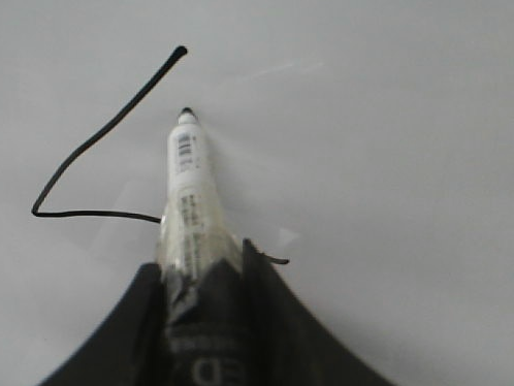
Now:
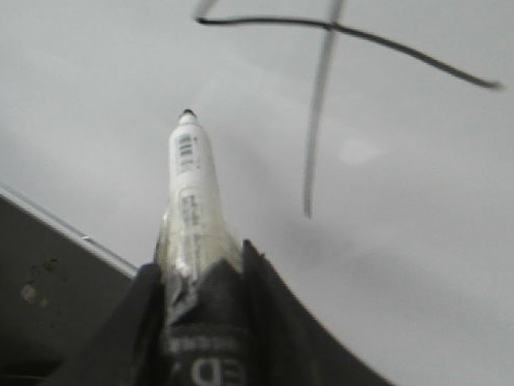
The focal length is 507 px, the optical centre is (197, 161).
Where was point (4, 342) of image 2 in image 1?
out of view
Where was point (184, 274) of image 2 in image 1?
moved
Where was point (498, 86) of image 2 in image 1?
[283, 258]
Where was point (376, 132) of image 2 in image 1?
hidden
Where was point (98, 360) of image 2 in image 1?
on the gripper
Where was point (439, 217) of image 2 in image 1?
hidden
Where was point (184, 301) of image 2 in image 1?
on the gripper
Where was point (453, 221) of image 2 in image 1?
hidden
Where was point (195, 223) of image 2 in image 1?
moved
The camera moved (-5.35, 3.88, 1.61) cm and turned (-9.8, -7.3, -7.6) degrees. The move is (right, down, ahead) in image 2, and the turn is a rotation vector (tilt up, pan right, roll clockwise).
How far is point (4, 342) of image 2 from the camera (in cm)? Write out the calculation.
Match in image 1: out of view, so can't triangulate
Depth by eye ≈ 113.3 cm
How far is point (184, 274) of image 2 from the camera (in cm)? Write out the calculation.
Match in image 1: it moved, so can't triangulate
Depth by eye ≈ 10.3 cm
